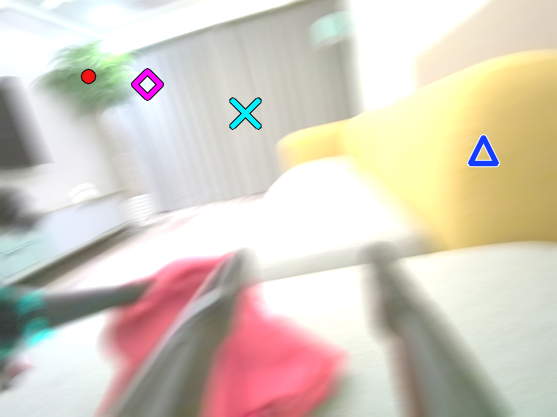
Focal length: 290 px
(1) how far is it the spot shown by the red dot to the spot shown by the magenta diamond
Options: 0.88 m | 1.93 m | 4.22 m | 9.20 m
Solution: 0.88 m
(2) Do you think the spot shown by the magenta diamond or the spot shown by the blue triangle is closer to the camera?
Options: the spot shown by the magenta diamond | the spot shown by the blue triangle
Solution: the spot shown by the blue triangle
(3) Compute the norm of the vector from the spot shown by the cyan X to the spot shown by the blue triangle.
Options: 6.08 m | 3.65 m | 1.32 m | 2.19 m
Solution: 3.65 m
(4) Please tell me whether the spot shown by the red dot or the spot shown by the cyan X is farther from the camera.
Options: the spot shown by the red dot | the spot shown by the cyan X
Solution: the spot shown by the cyan X
